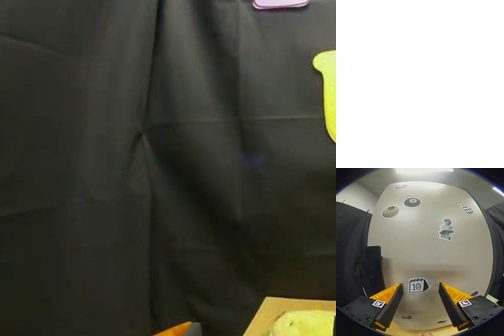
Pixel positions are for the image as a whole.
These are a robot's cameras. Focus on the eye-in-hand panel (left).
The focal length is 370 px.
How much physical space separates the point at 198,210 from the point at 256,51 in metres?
0.53

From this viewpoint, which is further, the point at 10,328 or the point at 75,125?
the point at 75,125

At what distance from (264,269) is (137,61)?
2.590 feet

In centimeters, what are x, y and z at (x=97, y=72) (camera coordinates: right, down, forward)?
(-20.3, -28.7, 95.3)

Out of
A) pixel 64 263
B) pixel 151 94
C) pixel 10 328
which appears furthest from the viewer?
pixel 151 94

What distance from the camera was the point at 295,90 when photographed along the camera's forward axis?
0.88 m

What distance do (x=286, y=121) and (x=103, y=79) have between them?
1.685 feet

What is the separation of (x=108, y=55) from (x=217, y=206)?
570 mm

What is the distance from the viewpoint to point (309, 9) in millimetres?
880

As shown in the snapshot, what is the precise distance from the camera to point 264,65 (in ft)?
3.04

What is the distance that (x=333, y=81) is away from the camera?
832 millimetres

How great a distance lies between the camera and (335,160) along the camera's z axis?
83.2 cm

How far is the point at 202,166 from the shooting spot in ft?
3.29

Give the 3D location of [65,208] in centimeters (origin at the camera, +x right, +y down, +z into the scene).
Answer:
(-25.2, 11.1, 85.3)

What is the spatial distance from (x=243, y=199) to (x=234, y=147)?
16.1 centimetres

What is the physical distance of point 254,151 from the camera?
3.051ft

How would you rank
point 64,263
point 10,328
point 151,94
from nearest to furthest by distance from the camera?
1. point 10,328
2. point 64,263
3. point 151,94

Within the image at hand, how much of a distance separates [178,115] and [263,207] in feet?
1.26

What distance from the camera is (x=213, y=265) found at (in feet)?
3.31

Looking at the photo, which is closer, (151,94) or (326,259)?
(326,259)

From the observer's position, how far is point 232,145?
3.145 ft

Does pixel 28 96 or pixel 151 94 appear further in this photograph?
pixel 151 94

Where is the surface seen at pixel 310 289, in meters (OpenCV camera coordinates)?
(0.371, 0.390, 0.895)
